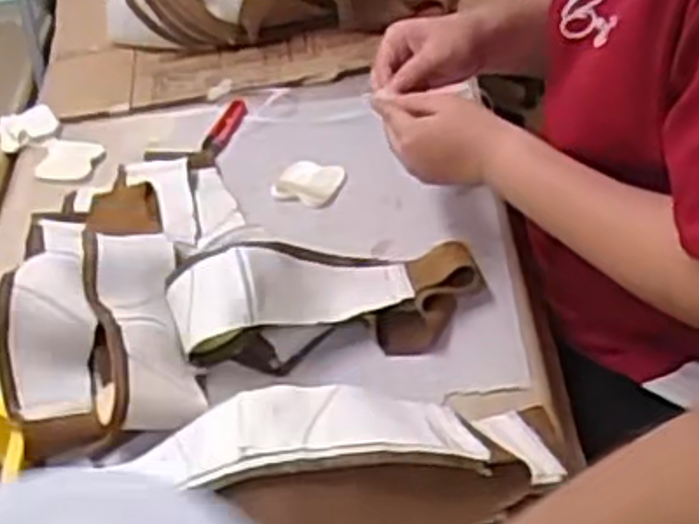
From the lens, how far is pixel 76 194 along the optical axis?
1075 mm

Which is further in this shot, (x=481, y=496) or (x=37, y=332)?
(x=37, y=332)

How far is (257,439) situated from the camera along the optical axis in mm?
675

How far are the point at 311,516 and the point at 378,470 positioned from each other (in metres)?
0.05

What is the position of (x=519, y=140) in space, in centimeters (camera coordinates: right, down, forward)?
(14.3, -10.1, 88.8)

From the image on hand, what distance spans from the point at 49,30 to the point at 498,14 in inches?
24.85

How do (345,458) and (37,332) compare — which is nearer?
(345,458)

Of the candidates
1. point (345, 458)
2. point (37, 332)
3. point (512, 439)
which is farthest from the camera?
point (37, 332)

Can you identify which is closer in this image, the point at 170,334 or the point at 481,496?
the point at 481,496

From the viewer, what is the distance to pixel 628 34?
81.6cm

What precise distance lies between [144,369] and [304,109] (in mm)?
441

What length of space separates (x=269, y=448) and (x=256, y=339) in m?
0.23

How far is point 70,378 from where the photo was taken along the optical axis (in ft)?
2.84

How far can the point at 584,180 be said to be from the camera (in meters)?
0.85

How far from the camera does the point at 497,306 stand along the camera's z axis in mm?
919

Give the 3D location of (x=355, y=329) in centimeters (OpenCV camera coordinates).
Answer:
(0.5, 5.8, 89.4)

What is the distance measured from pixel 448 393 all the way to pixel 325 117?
0.41m

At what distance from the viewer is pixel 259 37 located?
1.27 metres

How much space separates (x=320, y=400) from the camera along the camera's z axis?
27.90 inches

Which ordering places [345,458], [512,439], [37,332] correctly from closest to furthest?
1. [345,458]
2. [512,439]
3. [37,332]

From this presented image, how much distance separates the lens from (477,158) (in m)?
0.88

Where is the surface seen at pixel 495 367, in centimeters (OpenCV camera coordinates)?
(12.3, 9.0, 88.4)
